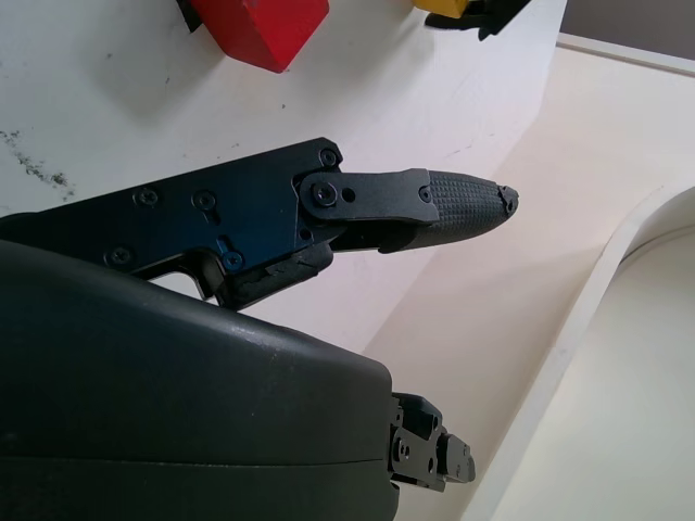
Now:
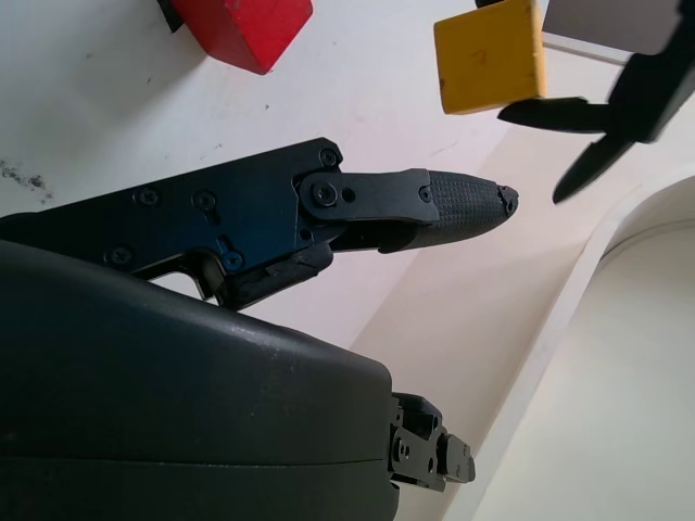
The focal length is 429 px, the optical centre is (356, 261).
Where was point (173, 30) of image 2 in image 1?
[191, 30]
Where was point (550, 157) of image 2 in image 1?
[566, 160]
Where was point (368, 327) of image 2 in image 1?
[383, 328]
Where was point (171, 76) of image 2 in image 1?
[189, 75]
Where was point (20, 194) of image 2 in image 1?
[42, 191]
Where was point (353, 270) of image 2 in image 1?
[368, 271]
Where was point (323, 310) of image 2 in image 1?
[337, 311]
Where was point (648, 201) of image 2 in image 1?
[671, 203]
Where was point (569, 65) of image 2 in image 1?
[589, 65]
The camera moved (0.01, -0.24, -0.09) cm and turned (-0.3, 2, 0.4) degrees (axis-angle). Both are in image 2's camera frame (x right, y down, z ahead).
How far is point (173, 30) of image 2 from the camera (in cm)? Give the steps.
Match in image 1: (191, 30)
Lens distortion: small
With the camera's turn undone = (191, 30) rotated by (0.3, -2, -0.4) degrees = (171, 25)
Shift in y = 25 - 30 = -5 px, too small to triangulate
Depth ≈ 21.5 cm
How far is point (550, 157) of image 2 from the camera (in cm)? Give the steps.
Match in image 1: (566, 160)
Lens distortion: small
With the camera's turn undone = (566, 160) rotated by (0.3, -2, -0.4) degrees = (547, 158)
Shift in x = 547 - 550 = -3 px, too small to triangulate
Depth ≈ 103.8 cm
